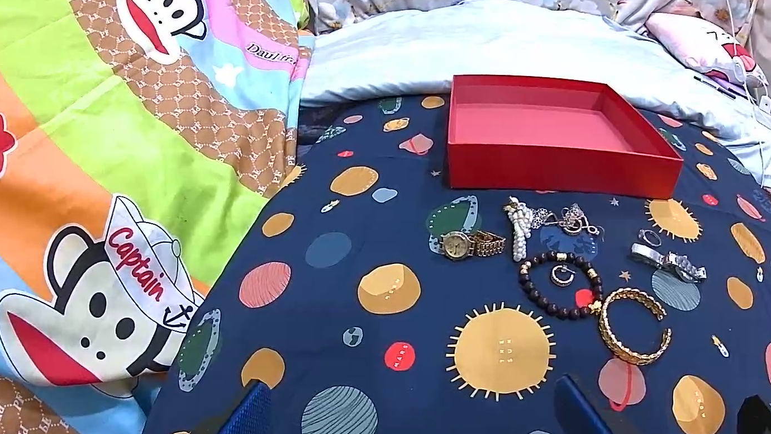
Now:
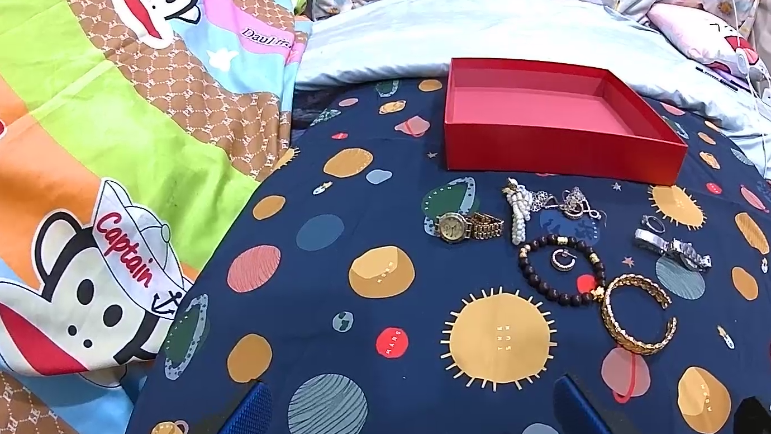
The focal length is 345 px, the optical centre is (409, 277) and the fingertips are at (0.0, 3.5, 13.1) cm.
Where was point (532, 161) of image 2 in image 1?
[532, 179]
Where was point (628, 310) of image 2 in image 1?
[625, 322]
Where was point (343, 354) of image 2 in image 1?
[352, 367]
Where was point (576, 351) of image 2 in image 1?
[575, 362]
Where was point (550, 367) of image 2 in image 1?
[550, 378]
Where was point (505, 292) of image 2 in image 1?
[506, 307]
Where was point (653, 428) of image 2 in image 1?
out of view
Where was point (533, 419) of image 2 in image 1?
[533, 426]
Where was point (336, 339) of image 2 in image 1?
[346, 353]
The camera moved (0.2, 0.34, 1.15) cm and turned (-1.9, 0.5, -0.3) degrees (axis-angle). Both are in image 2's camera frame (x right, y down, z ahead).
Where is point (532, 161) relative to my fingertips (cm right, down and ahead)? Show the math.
In image 1: (532, 179)
Lens distortion: small
Corrected for the turn = (532, 179) rotated by (1.9, -0.5, 0.3) degrees = (530, 167)
Parallax in y = 167 - 161 = 6 px, too small to triangulate
Depth ≈ 28.5 cm
Right of the camera ≈ 11.0 cm
Down from the camera ≈ -10.5 cm
From the fingertips = (right, down, depth) - fingertips = (11.0, -10.5, 28.5) - (0.0, 3.5, 13.1) = (11.0, -14.0, 15.4) cm
If I closed now, would that point be between the fingertips? no
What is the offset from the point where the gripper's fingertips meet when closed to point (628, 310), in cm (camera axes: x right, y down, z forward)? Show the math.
In image 1: (625, 322)
Lens distortion: too large to triangulate
Depth ≈ 19.8 cm
Right of the camera ≈ 14.8 cm
Down from the camera ≈ 2.2 cm
From the fingertips = (right, down, depth) - fingertips = (14.8, 2.2, 19.8) - (0.0, 3.5, 13.1) = (14.8, -1.3, 6.7) cm
If I closed now, would that point be between the fingertips? no
